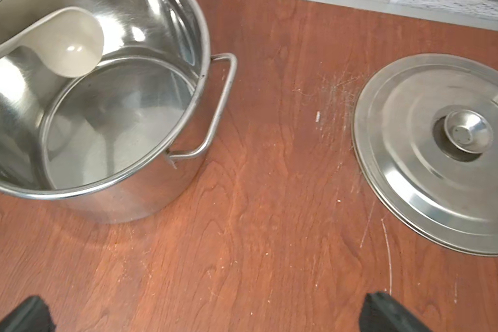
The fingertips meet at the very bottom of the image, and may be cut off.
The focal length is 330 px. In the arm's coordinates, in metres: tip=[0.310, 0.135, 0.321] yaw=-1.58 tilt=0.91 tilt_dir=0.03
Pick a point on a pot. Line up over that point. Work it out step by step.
Pot: at (111, 196)
Going straight down, the gripper lands at: (221, 302)
Error right in the picture ≈ -0.096 m
Error up in the picture ≈ 0.080 m
Picture right, in the arm's axes = (cos(yaw), sin(yaw)) = (cos(-1.58), sin(-1.58)) = (-0.009, -1.000)
Picture up, in the arm's axes = (-sin(yaw), cos(yaw)) = (1.000, -0.009)
Move = error right × picture right + error up × picture up = -0.096 × (-0.009, -1.000) + 0.080 × (1.000, -0.009) = (0.081, 0.095) m
Target = tip + move = (0.310, 0.135) + (0.081, 0.095) = (0.391, 0.230) m
Length of the move = √(0.081² + 0.095²) = 0.125 m
Lined up already (within 0.02 m)? 0.125 ≥ 0.02, so no
